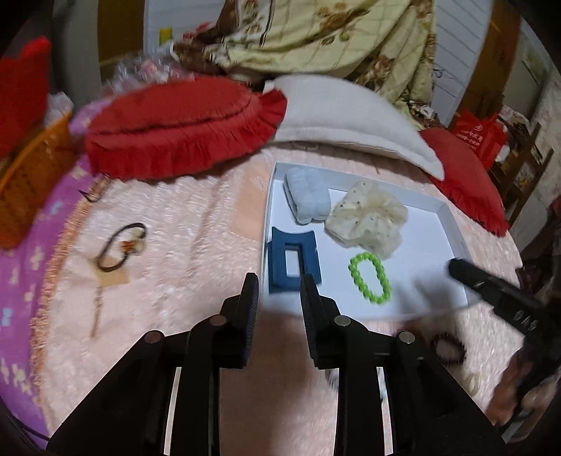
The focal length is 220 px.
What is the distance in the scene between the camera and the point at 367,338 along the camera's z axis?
0.067 meters

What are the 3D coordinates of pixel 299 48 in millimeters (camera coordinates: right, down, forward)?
(86, -700, 618)

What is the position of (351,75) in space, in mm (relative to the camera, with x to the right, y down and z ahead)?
(305, -641, 692)

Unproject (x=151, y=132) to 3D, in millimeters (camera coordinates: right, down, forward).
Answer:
(-180, -140, 249)

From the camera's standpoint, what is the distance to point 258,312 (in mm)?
201

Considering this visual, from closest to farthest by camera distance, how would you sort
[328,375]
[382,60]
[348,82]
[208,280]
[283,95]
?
[328,375], [208,280], [283,95], [348,82], [382,60]

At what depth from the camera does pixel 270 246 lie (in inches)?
8.70

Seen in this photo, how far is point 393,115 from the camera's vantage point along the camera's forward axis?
1.180 ft

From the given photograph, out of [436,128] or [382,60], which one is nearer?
[436,128]

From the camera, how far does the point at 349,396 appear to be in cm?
4.5

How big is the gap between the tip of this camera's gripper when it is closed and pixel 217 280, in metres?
0.104

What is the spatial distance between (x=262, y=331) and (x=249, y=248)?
9.2cm

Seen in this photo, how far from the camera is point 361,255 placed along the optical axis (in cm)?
25.1

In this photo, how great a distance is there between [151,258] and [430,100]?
127.3 cm

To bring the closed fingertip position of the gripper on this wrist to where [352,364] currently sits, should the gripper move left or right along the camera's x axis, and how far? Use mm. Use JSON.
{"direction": "right", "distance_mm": 24}

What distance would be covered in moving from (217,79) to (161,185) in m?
0.259

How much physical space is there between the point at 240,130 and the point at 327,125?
156 millimetres

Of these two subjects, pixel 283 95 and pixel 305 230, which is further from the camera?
pixel 283 95

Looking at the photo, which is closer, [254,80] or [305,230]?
[305,230]

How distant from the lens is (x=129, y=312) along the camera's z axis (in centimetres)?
17.3

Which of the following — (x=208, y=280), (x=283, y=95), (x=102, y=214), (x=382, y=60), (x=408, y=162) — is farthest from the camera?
(x=382, y=60)

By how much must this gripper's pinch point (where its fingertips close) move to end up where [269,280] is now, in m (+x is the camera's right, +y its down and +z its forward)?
(-0.009, 0.017, 0.088)

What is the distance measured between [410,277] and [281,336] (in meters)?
0.191

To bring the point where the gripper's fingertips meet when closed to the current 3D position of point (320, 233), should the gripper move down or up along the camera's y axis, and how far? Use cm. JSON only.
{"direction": "up", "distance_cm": 3.0}

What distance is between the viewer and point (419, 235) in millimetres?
301

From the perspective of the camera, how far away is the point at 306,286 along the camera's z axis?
0.108 metres

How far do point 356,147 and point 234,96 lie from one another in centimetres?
24.3
